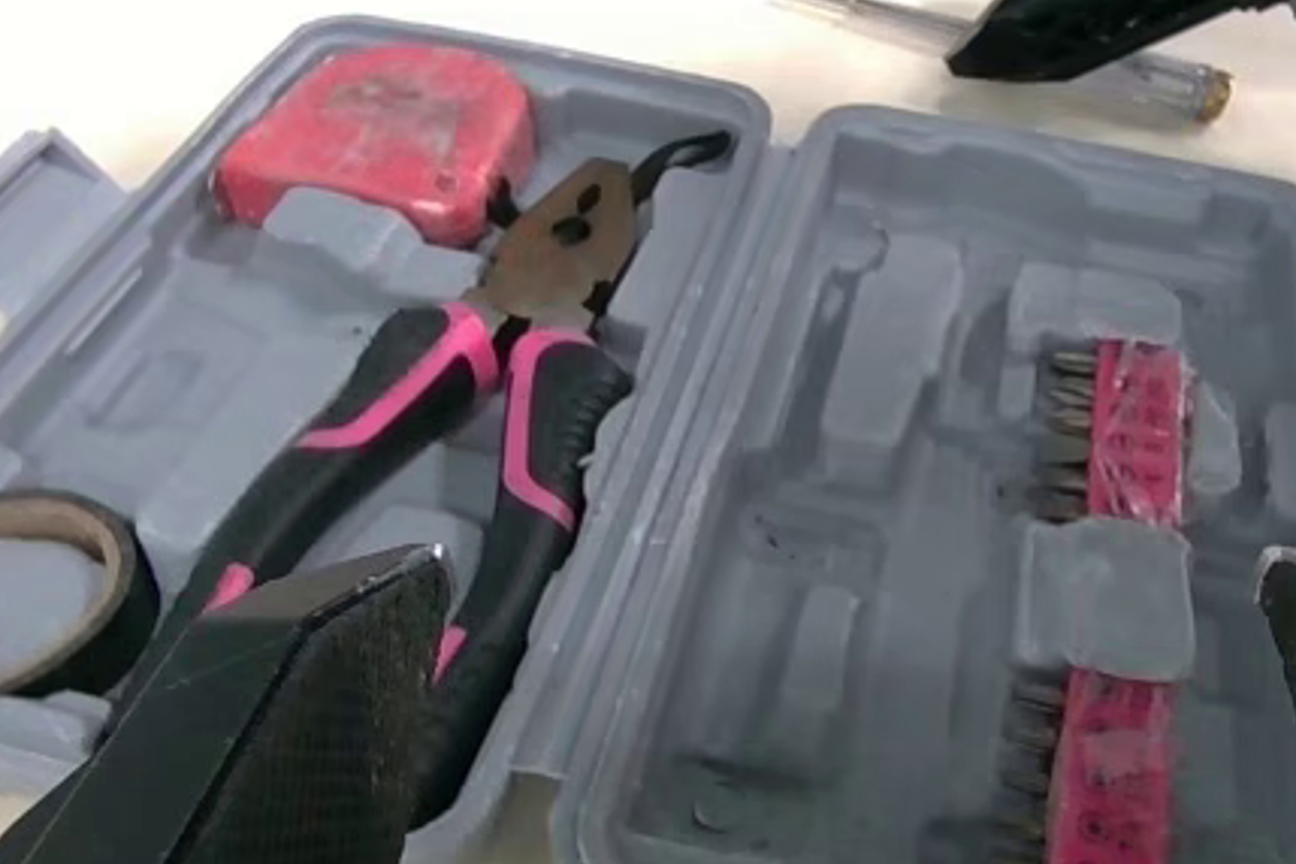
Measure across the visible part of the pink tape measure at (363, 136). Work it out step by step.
Real size ≈ 6.1 cm
Endpoints: (256, 124), (532, 157)
Apparent size = √((532 - 256)² + (157 - 124)²) = 278 px
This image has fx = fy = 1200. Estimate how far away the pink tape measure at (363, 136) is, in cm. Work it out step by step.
Depth = focal length × real size / apparent size = 1200 × 6.1 / 278 = 26.3 cm
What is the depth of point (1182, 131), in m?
0.32
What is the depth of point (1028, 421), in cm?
23.1
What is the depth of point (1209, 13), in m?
0.29
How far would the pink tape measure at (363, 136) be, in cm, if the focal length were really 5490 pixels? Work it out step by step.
Depth = focal length × real size / apparent size = 5490 × 6.1 / 278 = 120.5 cm
